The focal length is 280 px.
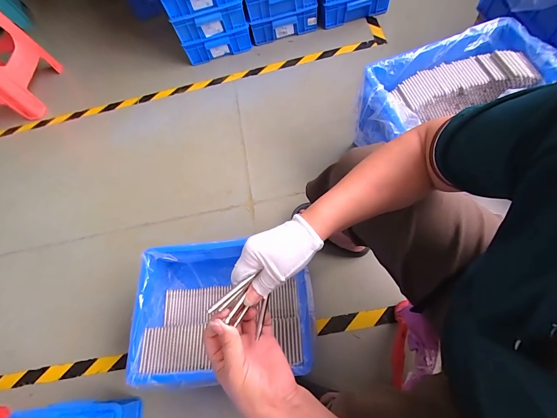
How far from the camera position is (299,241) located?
328 millimetres

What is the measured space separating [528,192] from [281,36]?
4.228 ft

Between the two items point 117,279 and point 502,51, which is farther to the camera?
point 117,279

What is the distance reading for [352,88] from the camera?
45.94 inches

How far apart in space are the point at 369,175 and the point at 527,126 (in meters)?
0.157

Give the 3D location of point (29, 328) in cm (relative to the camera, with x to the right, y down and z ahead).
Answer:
(-78.4, 37.5, 89.5)

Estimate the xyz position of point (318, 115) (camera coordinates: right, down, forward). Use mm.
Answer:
(162, -379, 1154)

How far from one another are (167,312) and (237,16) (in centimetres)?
110.7

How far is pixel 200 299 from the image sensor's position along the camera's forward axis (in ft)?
2.458

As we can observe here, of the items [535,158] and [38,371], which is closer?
[535,158]

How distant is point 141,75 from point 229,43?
462 mm

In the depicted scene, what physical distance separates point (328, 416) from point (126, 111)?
53.07 inches

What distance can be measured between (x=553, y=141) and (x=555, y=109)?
2.8 cm

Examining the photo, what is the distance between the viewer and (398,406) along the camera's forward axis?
40.1 cm

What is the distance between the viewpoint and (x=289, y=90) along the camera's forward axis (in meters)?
1.174

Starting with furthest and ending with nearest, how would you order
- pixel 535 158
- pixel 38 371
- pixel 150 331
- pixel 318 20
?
pixel 318 20, pixel 38 371, pixel 150 331, pixel 535 158

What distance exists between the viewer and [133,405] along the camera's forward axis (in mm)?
740

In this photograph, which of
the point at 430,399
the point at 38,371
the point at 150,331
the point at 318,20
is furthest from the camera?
the point at 318,20

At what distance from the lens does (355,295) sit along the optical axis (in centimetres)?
82.8

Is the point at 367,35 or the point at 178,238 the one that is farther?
the point at 367,35

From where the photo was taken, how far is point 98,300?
932 millimetres

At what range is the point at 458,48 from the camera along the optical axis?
2.454 ft

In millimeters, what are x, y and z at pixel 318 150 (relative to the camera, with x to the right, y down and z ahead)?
(148, -218, 1060)
